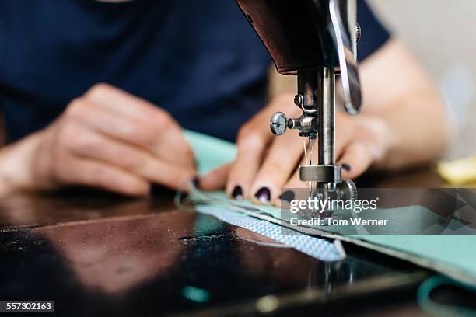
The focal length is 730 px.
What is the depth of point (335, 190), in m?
0.382
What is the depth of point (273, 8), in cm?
37.6
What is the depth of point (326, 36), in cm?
36.3
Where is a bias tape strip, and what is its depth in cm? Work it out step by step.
Position in the image: (278, 235)
Endpoints: (195, 207), (344, 256)
Size in pixels = sqrt((344 - 195)^2 + (256 - 207)^2) = 157 px
True size ≈ 8.0 cm
Depth = focal length * true size / size in pixels = 730 * 8.0 / 157 = 37.2 cm
